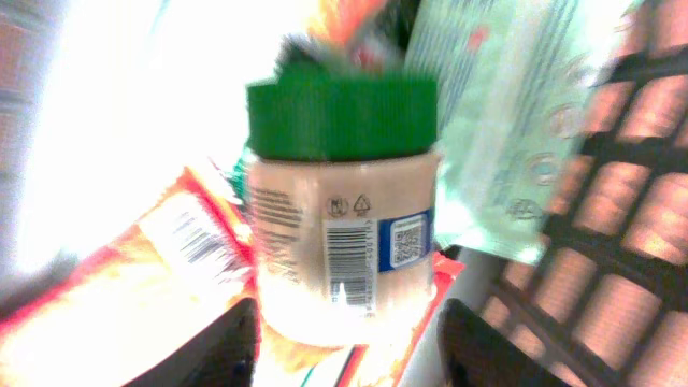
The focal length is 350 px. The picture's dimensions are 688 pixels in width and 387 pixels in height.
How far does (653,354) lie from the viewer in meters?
0.098

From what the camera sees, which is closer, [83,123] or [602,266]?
[602,266]

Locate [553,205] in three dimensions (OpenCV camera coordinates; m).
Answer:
(0.087, 0.005, 0.146)

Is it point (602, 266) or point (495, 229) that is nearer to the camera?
point (602, 266)

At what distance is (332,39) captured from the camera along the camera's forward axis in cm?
12.9

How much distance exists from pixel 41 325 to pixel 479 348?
172 mm

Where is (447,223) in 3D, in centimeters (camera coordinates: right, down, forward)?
(4.6, 1.3, 15.8)

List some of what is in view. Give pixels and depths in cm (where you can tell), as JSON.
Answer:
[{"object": "pale green packet", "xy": [505, 118], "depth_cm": 14.1}, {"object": "red foil packet", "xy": [161, 258], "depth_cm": 14.1}, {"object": "green screw lid", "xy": [342, 118]}]

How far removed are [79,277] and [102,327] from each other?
2.3cm

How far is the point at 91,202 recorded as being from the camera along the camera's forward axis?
0.168 metres

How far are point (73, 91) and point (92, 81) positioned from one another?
0.034 ft

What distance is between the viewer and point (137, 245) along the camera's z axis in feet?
0.462

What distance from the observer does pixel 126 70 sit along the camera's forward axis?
0.157 metres

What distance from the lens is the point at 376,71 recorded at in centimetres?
15.4

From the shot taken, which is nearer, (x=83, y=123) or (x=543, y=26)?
(x=543, y=26)

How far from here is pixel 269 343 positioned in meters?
0.152

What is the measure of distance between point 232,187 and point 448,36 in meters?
0.112

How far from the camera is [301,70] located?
15.2cm
